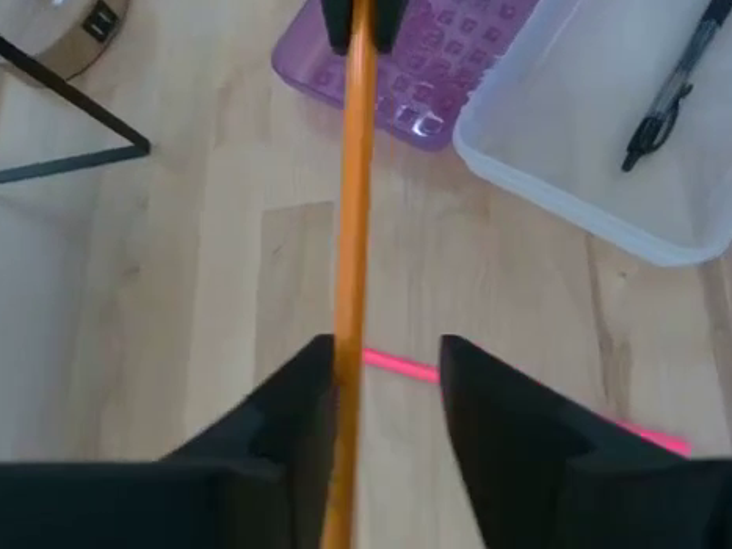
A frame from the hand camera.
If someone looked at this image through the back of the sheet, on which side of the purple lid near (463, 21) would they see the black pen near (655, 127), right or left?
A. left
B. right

A. left

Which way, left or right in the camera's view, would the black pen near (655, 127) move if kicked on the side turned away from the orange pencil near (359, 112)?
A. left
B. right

A. left

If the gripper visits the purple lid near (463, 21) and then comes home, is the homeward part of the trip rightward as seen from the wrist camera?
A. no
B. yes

A. no

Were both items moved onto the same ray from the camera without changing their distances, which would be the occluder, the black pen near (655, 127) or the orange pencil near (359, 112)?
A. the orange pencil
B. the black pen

A. the orange pencil

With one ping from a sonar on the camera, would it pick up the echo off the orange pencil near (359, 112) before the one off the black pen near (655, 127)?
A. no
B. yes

B. yes

